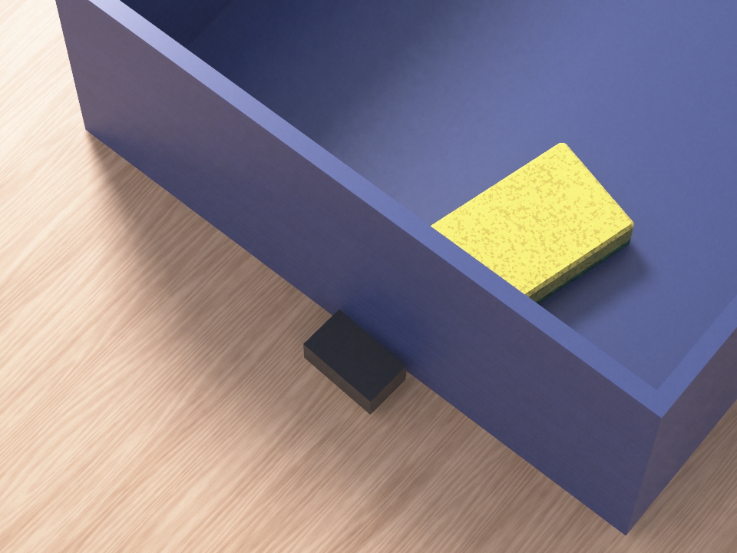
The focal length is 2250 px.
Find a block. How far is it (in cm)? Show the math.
Pixel: (355, 362)
Opposite edges: (317, 329), (391, 392)
Size in pixels = sqrt((391 - 317)^2 + (392 - 329)^2) = 97 px
Physical size: about 5.4 cm
Distance = focal length * physical size / size in pixels = 2250 * 5.4 / 97 = 125.3 cm
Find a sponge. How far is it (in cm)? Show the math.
Pixel: (541, 224)
Opposite edges: (502, 179), (571, 282)
Size in pixels = sqrt((571 - 502)^2 + (282 - 179)^2) = 124 px
Physical size: about 7.1 cm
Distance = focal length * physical size / size in pixels = 2250 * 7.1 / 124 = 128.8 cm
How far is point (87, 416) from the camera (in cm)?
126.2
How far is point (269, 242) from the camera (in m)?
1.270
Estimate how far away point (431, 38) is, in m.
1.365
